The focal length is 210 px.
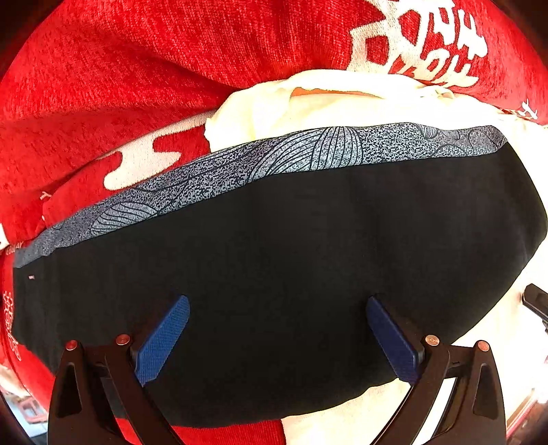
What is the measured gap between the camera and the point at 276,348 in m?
0.127

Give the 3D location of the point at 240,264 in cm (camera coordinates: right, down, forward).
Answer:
(-2.4, 2.1, 13.9)

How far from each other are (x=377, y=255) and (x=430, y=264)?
0.165 ft

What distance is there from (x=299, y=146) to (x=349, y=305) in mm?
115

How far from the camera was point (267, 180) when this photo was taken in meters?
0.141

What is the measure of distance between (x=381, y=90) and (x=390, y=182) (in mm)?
107

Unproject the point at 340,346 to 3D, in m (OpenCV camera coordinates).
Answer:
(0.044, 0.077, 0.123)

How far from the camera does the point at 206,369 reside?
0.122 m

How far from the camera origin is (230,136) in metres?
0.171

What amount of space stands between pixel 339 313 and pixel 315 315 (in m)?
0.016

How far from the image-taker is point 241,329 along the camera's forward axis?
13.2cm

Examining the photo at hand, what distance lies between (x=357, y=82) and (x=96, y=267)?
30.2 cm

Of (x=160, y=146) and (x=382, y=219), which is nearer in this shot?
(x=382, y=219)

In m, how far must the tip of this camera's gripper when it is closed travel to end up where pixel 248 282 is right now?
0.019

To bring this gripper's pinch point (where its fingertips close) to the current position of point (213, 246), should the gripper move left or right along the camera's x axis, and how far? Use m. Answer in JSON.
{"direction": "left", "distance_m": 0.043}

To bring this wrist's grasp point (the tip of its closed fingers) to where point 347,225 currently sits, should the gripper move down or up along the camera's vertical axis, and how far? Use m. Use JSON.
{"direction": "up", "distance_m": 0.040}

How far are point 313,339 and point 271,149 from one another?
0.439 ft

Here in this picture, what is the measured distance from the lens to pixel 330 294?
5.29 inches

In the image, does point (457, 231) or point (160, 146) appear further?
point (160, 146)

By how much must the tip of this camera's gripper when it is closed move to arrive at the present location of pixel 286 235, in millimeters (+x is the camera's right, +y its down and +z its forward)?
(7, -33, 10)

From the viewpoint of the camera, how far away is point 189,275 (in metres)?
0.137

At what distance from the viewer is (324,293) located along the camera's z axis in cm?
13.5

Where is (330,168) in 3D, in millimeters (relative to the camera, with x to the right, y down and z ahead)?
(38, -45, 140)

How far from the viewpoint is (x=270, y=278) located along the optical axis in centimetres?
13.7
